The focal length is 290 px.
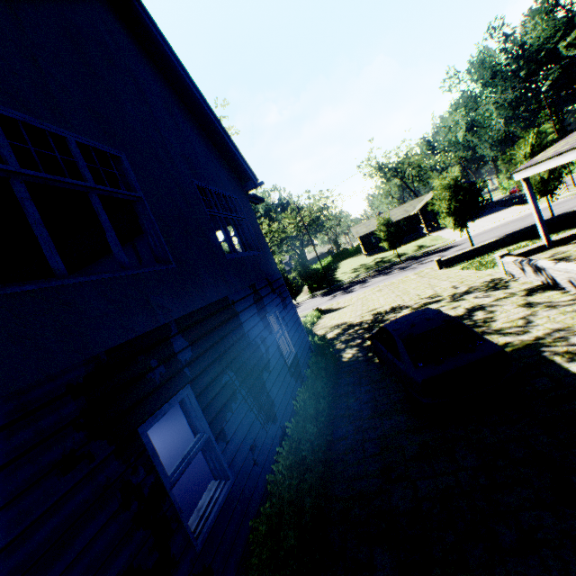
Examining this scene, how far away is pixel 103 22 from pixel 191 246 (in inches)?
194

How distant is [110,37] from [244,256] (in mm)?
5317

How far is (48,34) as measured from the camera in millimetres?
4215

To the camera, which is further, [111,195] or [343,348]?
[343,348]

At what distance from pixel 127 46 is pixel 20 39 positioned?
344cm

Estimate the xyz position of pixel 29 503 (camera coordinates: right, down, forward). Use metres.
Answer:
(-1.93, 1.61, 2.15)

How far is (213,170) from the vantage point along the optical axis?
27.8 feet

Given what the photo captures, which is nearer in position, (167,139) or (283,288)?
(167,139)

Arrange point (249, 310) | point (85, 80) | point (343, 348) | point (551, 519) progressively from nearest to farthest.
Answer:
point (551, 519)
point (85, 80)
point (249, 310)
point (343, 348)

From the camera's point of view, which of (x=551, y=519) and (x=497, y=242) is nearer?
(x=551, y=519)

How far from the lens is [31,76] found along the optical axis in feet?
12.0

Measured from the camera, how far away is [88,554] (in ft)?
7.73

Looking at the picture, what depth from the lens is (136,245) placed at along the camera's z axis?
11867 millimetres

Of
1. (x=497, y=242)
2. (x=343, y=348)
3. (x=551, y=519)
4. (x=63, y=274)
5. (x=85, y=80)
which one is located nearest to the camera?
(x=63, y=274)

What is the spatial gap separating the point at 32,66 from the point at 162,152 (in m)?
2.40

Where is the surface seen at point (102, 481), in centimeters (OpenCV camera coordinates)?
(-171, 178, 265)

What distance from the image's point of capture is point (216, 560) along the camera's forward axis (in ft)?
11.4

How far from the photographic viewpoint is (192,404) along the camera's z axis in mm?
4078

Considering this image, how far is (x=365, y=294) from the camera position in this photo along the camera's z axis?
84.2 feet

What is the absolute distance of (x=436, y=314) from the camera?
271 inches

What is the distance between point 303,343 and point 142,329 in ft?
23.3

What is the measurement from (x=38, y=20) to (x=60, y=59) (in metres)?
0.54

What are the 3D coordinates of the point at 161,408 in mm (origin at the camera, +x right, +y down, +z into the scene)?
(-1560, 1482, 3553)
